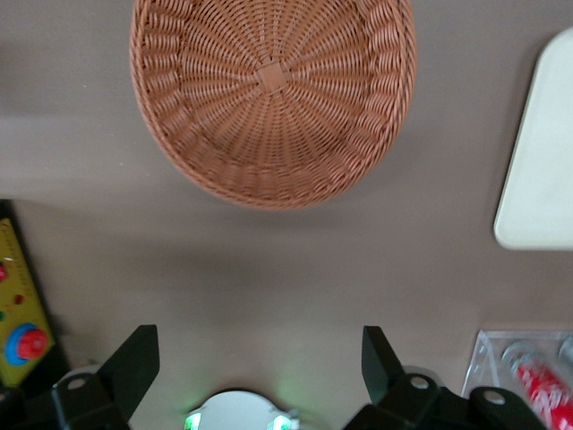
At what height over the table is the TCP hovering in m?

0.312

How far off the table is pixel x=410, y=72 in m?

0.056

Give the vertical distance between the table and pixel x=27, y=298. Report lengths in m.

0.032

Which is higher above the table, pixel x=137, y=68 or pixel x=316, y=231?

pixel x=137, y=68

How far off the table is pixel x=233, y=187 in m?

0.044

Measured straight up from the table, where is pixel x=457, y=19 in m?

0.000

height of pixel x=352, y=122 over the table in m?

0.015

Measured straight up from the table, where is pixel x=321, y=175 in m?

0.033

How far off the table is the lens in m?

0.438

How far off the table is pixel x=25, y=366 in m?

0.079

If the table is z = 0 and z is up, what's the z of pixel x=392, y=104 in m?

0.050

